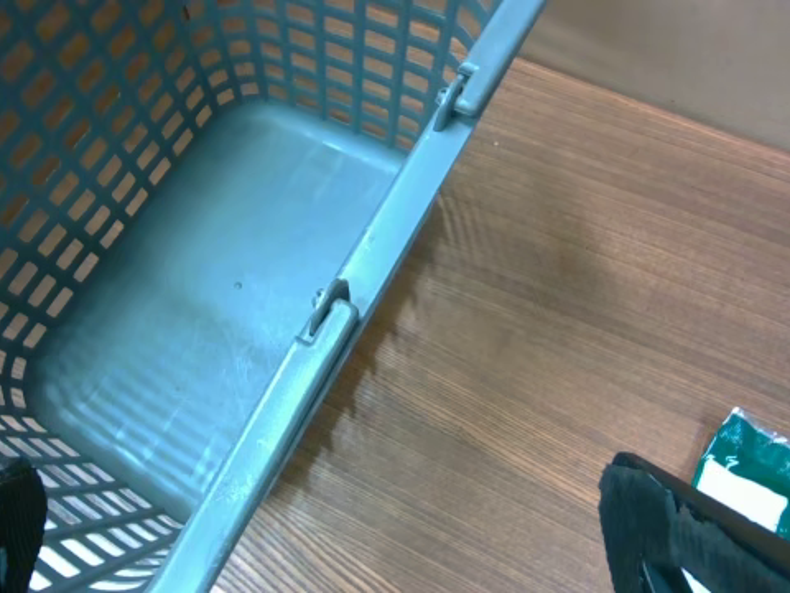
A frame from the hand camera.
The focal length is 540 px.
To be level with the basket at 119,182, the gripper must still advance 37.4 cm.
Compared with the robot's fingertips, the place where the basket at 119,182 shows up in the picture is higher.
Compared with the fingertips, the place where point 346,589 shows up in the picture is lower.
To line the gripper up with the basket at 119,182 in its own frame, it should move 17.3 cm left and 3.7 cm down.
